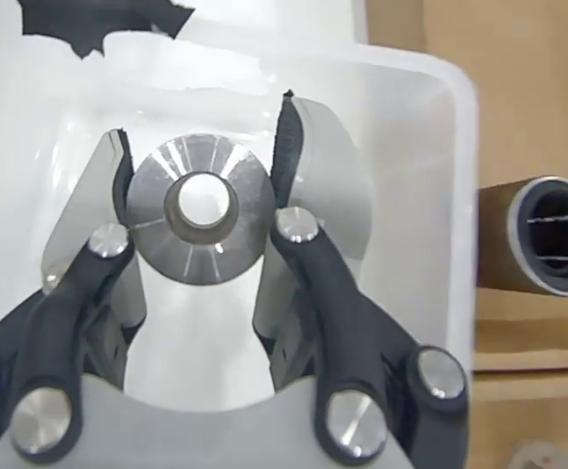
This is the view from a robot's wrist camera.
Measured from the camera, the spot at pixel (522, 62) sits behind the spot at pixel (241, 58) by 12 cm.
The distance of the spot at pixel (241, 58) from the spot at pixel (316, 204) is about 8 cm.
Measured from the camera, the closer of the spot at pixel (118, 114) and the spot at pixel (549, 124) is the spot at pixel (118, 114).
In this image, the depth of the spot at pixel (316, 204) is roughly 10 cm.
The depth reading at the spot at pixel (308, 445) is 6 cm.
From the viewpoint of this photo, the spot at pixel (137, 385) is 23 cm away.
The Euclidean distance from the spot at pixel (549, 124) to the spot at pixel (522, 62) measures 4 cm.
